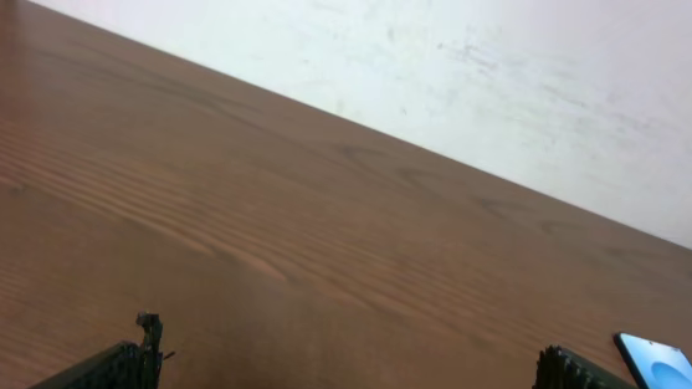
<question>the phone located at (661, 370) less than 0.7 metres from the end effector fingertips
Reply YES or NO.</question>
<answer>YES</answer>
